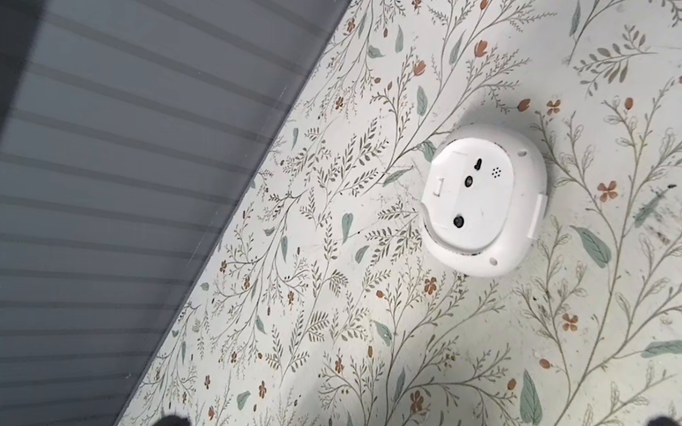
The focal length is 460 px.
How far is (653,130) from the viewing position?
26.5 centimetres

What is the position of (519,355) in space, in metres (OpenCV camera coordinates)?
(0.131, 0.097, 0.321)

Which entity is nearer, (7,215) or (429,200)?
(429,200)

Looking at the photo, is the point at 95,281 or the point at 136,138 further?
the point at 95,281

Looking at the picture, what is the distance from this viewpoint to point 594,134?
0.973 feet

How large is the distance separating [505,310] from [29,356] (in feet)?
2.492

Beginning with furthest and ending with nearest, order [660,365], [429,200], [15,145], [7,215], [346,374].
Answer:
[7,215] → [15,145] → [346,374] → [429,200] → [660,365]

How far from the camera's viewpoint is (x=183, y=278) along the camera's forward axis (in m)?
0.820

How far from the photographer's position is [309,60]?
2.079ft

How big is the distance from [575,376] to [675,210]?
0.119m

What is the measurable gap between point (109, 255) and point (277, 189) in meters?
0.279

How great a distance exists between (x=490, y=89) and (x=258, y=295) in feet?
1.276

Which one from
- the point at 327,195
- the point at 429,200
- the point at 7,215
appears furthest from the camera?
the point at 7,215

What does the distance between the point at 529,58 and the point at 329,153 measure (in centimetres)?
26.4

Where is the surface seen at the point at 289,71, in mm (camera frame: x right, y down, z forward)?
(-65, -184, 634)

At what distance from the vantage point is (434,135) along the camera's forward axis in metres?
0.419

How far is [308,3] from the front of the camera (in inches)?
22.88

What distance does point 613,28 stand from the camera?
0.965ft

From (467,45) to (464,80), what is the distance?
3.2 cm

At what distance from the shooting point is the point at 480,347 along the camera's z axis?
0.348 meters

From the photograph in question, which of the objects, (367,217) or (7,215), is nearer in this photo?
(367,217)

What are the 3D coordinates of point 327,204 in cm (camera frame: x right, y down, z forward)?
(-1.1, -1.1, 53.5)

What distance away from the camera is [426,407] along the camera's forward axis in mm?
383
